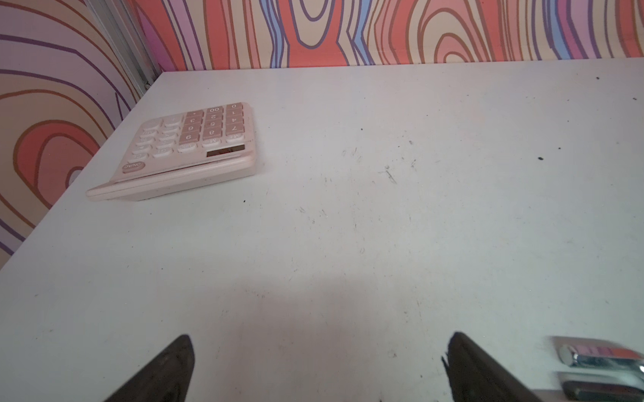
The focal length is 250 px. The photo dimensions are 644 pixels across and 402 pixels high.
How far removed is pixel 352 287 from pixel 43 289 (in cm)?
22.3

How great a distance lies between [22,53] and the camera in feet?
0.852

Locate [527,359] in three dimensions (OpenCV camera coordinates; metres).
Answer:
(0.116, 0.084, 0.144)

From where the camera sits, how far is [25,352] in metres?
0.155

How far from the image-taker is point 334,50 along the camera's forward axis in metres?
0.394

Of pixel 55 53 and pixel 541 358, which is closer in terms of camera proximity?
pixel 541 358

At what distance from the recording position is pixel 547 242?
0.188 meters

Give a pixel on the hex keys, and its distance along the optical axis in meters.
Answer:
(613, 392), 0.129 meters

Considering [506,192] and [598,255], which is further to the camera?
[506,192]

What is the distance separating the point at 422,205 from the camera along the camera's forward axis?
213mm

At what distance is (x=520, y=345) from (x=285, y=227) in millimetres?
167

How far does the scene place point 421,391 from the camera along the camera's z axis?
13.6 centimetres

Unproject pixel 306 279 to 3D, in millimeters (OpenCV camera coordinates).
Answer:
(-11, 52, 177)

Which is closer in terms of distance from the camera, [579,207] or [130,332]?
[130,332]

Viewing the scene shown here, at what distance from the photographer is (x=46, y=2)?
0.282 m

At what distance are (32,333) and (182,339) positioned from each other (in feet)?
0.539

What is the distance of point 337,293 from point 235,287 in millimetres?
72

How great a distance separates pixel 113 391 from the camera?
0.141m
